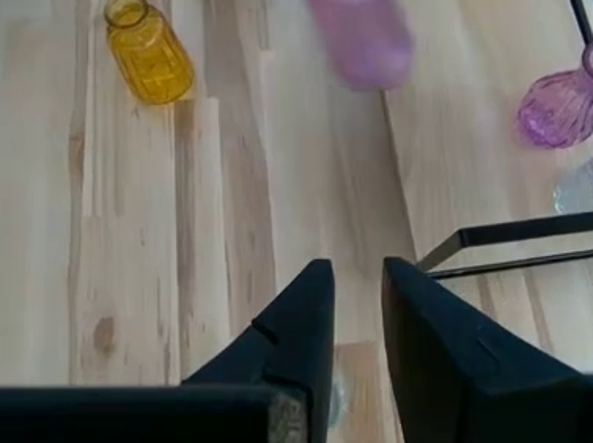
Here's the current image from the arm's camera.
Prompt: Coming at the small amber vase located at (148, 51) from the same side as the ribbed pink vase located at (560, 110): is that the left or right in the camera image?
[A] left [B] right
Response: [B] right

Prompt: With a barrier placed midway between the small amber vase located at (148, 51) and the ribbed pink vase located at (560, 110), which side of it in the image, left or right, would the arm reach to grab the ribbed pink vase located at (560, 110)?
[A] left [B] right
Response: [B] right

